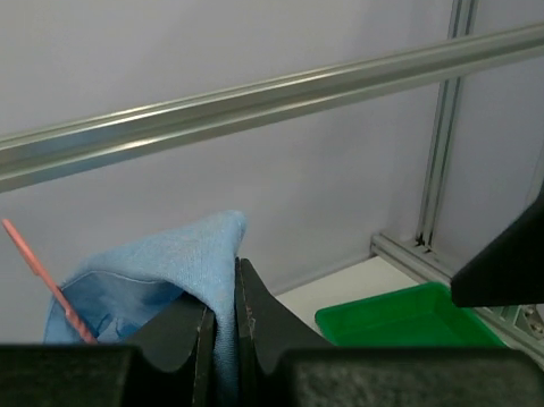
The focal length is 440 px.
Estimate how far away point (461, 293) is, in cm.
19.5
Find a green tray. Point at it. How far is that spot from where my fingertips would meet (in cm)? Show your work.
Where the fingertips would meet: at (230, 271), depth ≈ 14.9 cm
Green tray: at (413, 316), depth ≈ 79.5 cm
Ahead = object depth - fingertip depth = 79.5 - 14.9 = 64.6 cm
Right of the fingertips ≈ 32.3 cm
Down from the fingertips ≈ 16.7 cm
Straight-line distance = √(ahead² + right² + down²) = √(64.6² + 32.3² + 16.7²) = 74.1 cm
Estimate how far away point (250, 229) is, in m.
0.806
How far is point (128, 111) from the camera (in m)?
0.317
